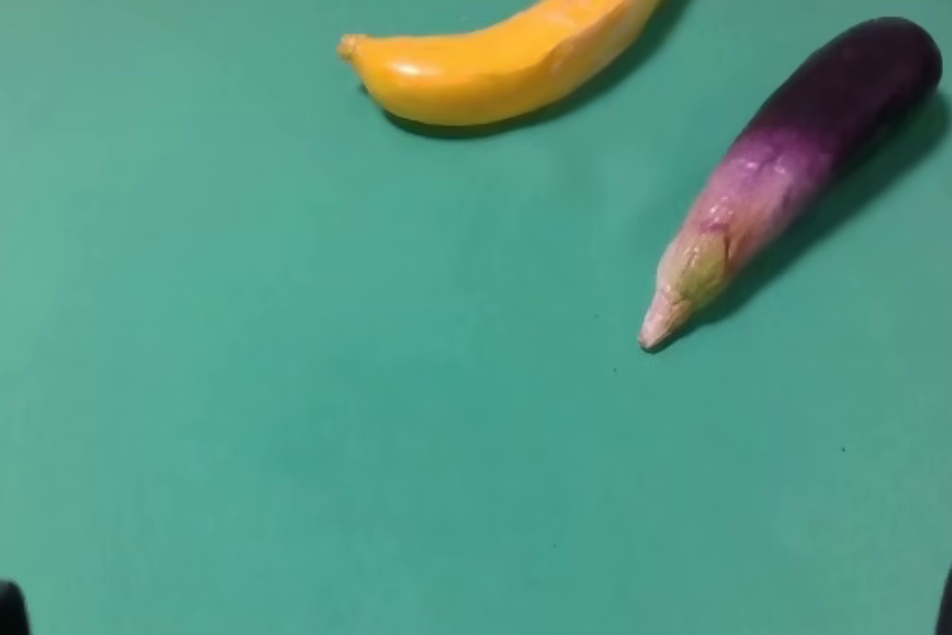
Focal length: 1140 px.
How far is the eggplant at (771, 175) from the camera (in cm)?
41.0
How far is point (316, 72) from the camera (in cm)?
49.6
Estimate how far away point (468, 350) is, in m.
0.418
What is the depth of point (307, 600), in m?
0.371
